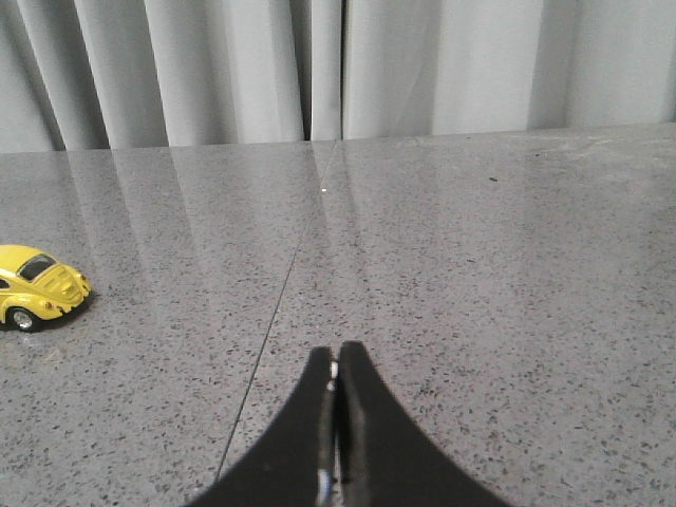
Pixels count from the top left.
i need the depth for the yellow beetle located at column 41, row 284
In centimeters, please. 30.9
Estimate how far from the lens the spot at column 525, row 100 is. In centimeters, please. 64.9
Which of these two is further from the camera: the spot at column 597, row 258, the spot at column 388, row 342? spot at column 597, row 258
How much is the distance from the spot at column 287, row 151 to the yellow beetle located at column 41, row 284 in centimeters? 38.3
